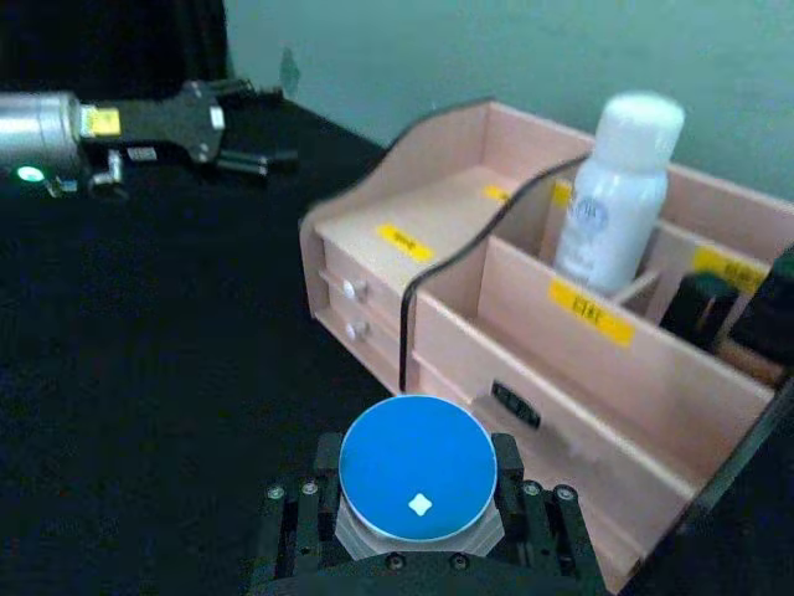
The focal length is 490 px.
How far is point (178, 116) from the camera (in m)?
0.360
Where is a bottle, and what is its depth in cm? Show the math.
Location: (622, 183)
Edge pixels: (583, 284), (657, 94)
Size in the image = √((657 - 583)² + (284 - 94)²) = 204 px
Physical size ≈ 9.7 cm
Depth = focal length · physical size / size in the image = 490 · 9.7 / 204 = 23.3 cm
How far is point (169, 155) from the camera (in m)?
0.359
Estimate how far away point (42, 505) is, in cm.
27.1
